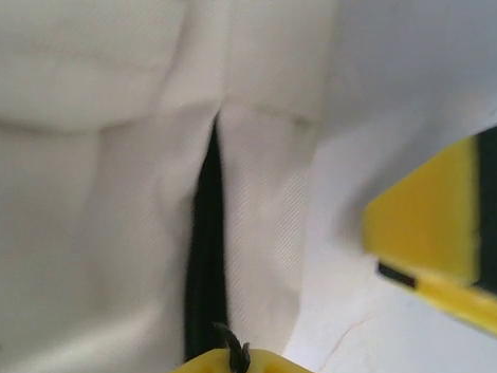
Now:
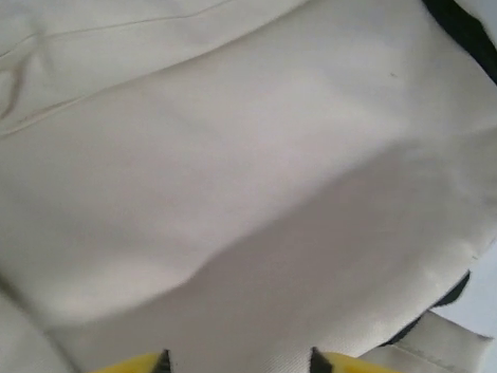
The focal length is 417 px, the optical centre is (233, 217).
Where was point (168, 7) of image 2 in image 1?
out of view
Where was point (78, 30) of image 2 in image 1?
out of view
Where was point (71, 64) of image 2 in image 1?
out of view
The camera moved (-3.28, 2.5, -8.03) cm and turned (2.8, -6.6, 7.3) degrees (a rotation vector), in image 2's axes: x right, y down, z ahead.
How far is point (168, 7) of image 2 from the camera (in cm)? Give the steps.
Same point in image 1: out of view, so can't triangulate
Estimated depth ≈ 18.2 cm
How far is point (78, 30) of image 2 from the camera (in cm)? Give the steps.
Same point in image 1: out of view, so can't triangulate
Estimated depth ≈ 15.5 cm
